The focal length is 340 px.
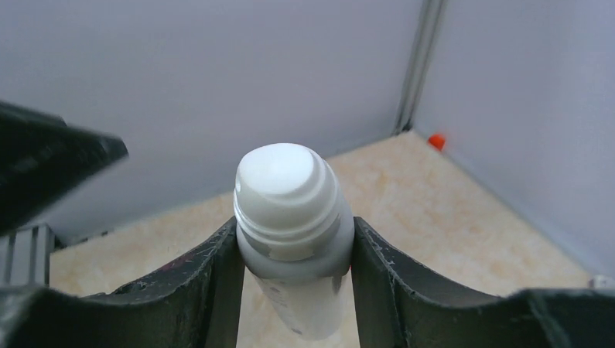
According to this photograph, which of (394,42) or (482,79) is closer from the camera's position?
(482,79)

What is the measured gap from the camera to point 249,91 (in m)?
0.564

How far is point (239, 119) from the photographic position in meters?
0.588

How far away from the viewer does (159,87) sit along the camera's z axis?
1.603 feet

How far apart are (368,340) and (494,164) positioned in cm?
62.0

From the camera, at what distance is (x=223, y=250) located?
0.337 ft

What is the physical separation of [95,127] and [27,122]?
36.8 centimetres

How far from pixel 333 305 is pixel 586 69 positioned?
514 millimetres

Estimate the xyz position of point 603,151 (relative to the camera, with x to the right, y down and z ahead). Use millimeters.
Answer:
(413, -31, 460)

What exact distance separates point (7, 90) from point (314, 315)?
47.9 centimetres

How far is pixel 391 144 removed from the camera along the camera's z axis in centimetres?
70.6

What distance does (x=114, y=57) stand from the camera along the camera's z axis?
1.434ft

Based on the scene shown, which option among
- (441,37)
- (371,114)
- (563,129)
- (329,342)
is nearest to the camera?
(329,342)

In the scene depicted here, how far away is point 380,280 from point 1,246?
0.645m

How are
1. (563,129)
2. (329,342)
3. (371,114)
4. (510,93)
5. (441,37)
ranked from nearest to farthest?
(329,342) < (563,129) < (510,93) < (441,37) < (371,114)

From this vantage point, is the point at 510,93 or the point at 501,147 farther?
the point at 501,147

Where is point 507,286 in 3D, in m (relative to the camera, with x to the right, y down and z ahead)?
(0.287, 0.162, 0.473)

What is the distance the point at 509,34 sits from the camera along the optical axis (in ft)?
1.721

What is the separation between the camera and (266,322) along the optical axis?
0.431 m

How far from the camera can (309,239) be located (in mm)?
105

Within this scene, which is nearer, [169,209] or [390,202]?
[390,202]

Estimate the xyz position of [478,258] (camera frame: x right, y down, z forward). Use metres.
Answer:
(0.262, 0.130, 0.506)

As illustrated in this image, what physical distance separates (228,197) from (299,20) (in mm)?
315
